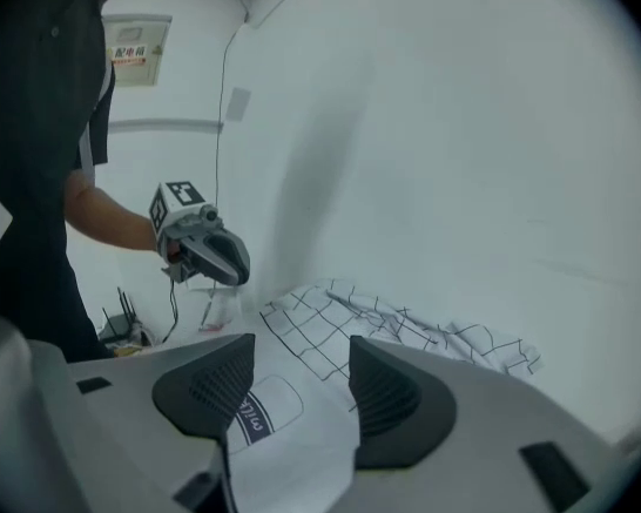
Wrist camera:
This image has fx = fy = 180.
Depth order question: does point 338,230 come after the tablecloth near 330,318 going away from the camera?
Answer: yes
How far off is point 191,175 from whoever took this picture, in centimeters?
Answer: 79.4 centimeters
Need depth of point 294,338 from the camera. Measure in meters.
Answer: 0.352 meters
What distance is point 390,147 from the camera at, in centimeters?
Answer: 37.4 centimeters
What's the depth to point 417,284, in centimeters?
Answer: 40.3 centimeters
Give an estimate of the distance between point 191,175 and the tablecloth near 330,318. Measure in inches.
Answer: 40.6 inches
